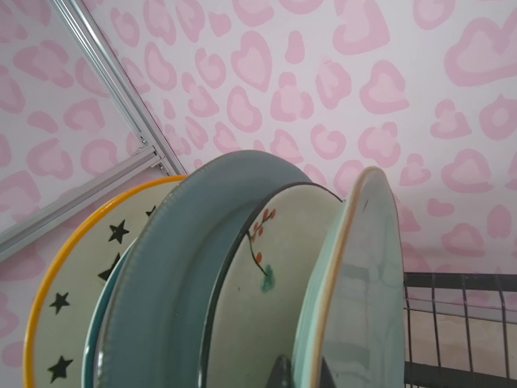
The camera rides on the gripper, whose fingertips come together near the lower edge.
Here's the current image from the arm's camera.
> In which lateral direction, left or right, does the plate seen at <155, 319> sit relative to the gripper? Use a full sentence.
With the gripper as reference, the plate seen at <155, 319> sits to the left.
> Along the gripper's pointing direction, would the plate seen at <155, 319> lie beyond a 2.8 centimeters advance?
nope
